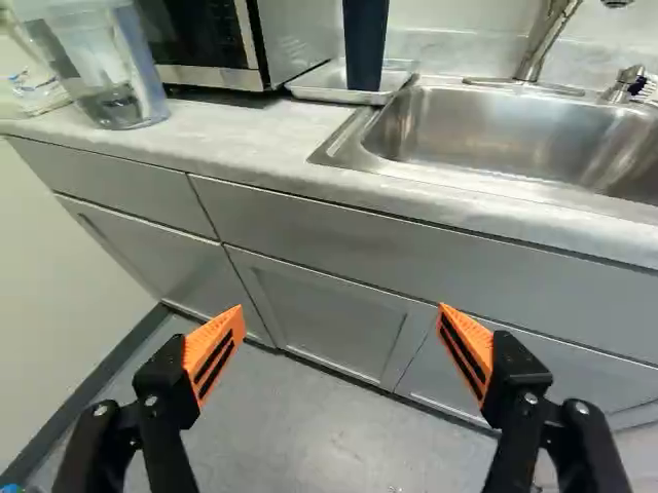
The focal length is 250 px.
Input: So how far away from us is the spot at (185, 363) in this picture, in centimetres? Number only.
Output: 12.2
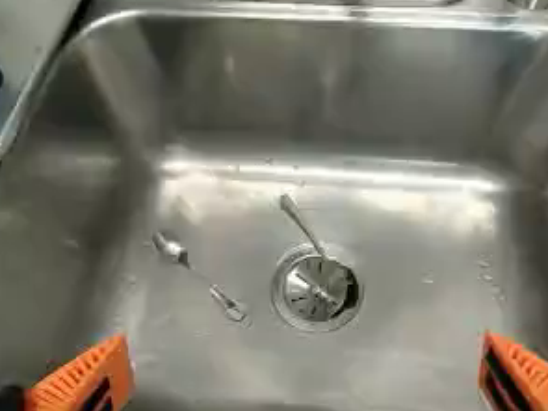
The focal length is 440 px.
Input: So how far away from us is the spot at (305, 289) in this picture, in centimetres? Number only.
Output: 54.0
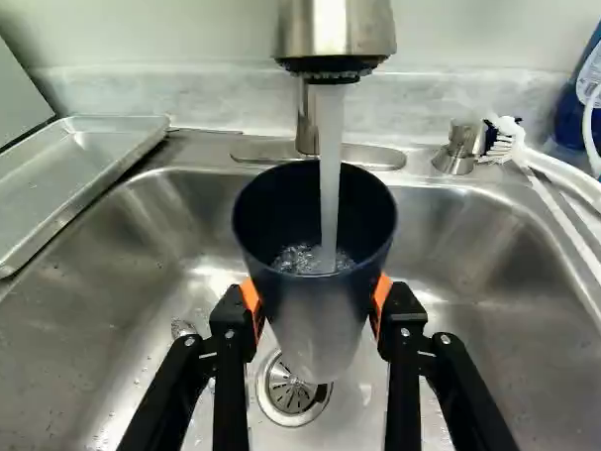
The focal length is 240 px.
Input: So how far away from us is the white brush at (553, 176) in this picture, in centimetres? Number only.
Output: 27.2
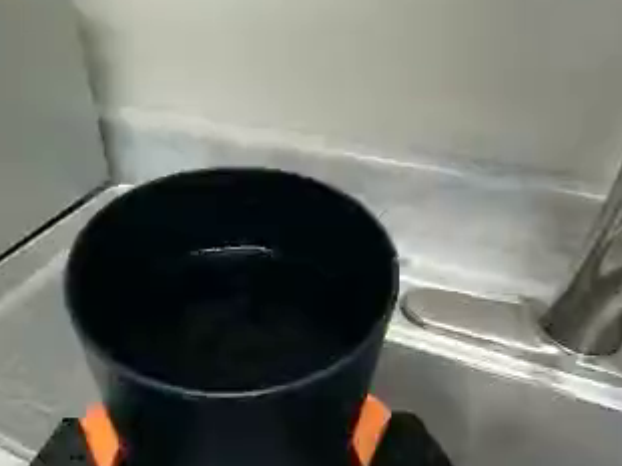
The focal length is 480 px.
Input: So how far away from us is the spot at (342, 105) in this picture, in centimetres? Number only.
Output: 49.1
